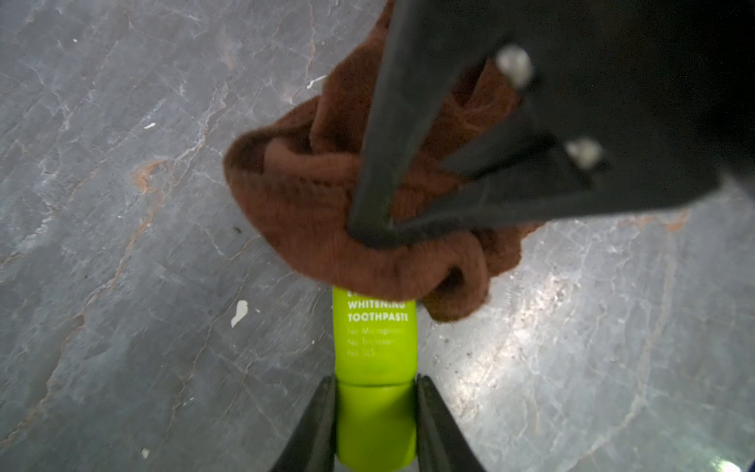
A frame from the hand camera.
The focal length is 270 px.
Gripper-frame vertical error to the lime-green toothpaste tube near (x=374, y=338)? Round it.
up: 2 centimetres
